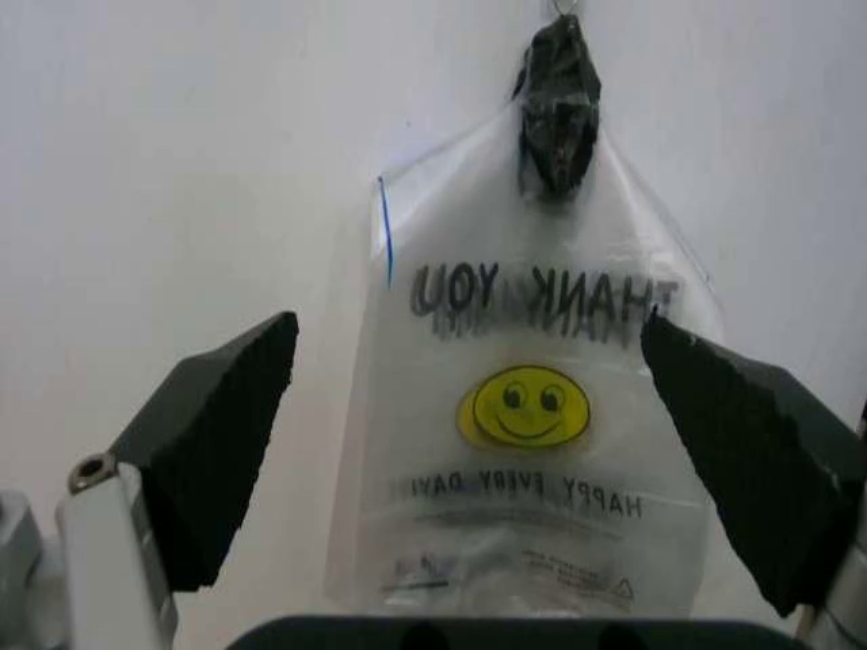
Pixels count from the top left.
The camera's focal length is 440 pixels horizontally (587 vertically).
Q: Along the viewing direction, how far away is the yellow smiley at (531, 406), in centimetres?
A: 41 cm
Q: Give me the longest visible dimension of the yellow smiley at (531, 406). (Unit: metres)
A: 0.12 m
